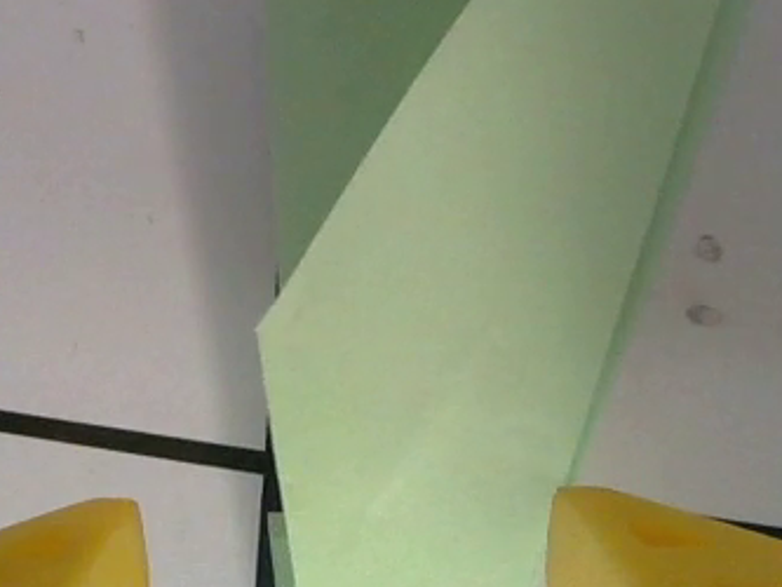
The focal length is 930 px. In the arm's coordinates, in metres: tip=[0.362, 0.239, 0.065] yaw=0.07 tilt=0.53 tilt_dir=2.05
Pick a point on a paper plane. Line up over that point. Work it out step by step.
Paper plane: pixel (489, 334)
Going straight down, the gripper lands at: (393, 464)
Offset right in the image ≈ 0.013 m
Offset up in the image ≈ 0.016 m
Image right, in the arm's axes = (cos(yaw), sin(yaw)) = (cos(0.07), sin(0.07)) = (0.998, 0.070)
Image up, in the arm's axes = (-sin(yaw), cos(yaw)) = (-0.070, 0.998)
Move = offset right × image right + offset up × image up = 0.013 × (0.998, 0.070) + 0.016 × (-0.070, 0.998) = (0.012, 0.017) m
New position = tip + move = (0.362, 0.239) + (0.012, 0.017) = (0.374, 0.256) m
Length of the move = √(0.012² + 0.017²) = 0.021 m
Already lined up (within 0.02 m)? 0.021 ≥ 0.02, so no
